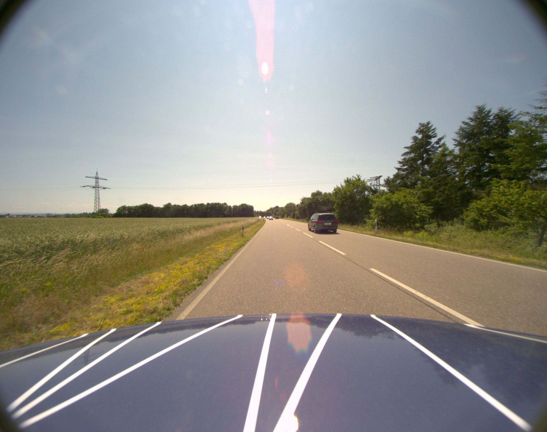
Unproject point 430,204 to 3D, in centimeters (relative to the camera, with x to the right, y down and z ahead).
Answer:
(1926, -171, 2367)

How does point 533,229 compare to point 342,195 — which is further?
point 342,195

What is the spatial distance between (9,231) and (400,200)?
3139cm

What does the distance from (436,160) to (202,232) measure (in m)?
28.5

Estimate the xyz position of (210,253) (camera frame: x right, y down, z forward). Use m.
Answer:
(-3.05, 1.67, 9.12)

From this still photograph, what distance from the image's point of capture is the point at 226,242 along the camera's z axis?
12765 mm

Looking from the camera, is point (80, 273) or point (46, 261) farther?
point (46, 261)

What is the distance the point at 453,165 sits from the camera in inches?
1020

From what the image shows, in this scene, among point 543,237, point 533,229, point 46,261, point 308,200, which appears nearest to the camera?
point 46,261

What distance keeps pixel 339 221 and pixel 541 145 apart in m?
15.1

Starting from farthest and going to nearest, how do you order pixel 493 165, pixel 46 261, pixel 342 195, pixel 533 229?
1. pixel 342 195
2. pixel 493 165
3. pixel 533 229
4. pixel 46 261

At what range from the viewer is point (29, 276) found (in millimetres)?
4508

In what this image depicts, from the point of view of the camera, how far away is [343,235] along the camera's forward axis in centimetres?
1407

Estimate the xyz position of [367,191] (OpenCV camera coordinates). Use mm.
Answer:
(13218, -3761, 27363)

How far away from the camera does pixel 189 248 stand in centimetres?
1032

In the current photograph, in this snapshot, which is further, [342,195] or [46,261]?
[342,195]

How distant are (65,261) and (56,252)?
1.86 ft

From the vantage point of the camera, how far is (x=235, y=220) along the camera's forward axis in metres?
38.8

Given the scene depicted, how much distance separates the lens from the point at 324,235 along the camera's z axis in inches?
548

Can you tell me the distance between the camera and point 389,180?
1281 inches

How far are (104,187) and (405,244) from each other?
74607 mm

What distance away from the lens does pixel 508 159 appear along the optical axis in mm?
16784

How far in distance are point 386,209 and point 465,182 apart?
32.1 ft
